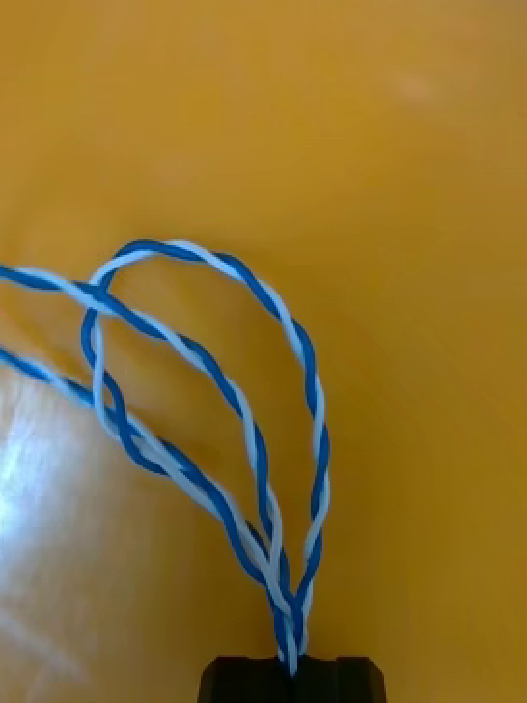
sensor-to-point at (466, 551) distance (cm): 10.4
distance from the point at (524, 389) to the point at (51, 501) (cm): 6.6
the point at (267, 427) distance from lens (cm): 10.3
